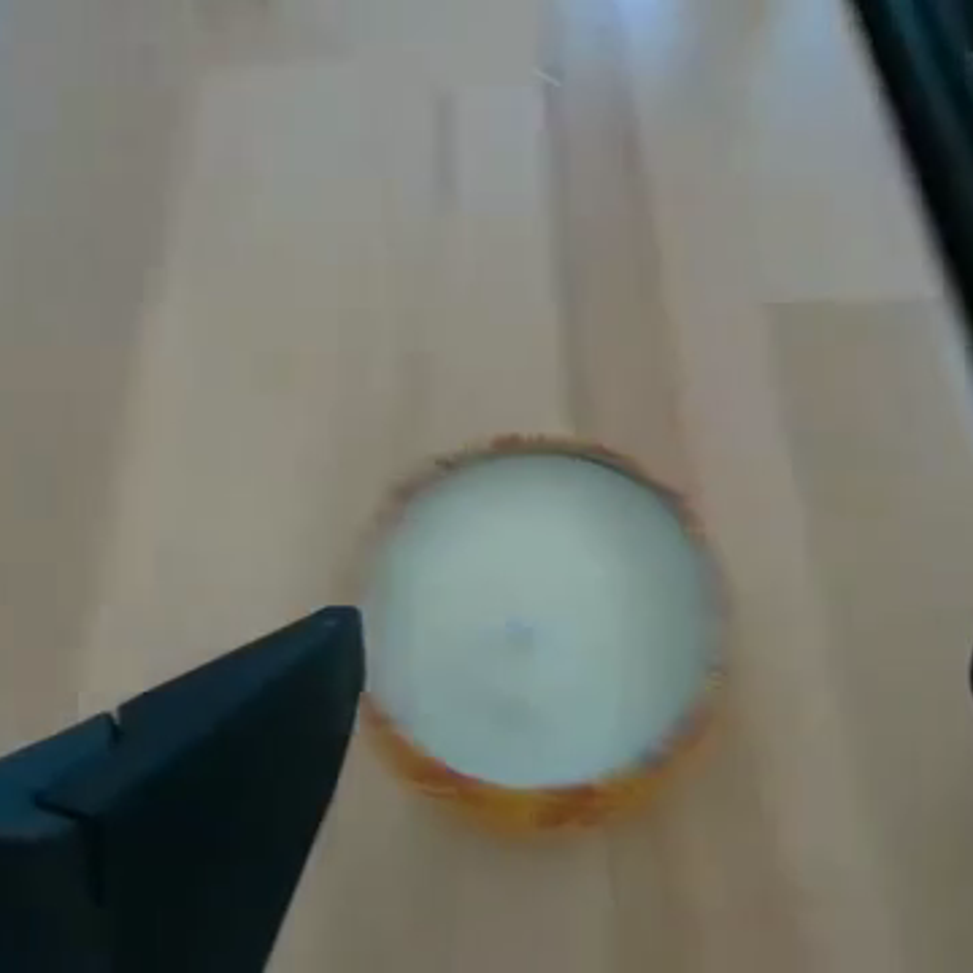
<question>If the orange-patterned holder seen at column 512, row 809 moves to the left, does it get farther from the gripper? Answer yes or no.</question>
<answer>Yes</answer>
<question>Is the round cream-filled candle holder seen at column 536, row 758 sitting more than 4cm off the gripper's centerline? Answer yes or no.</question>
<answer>No</answer>
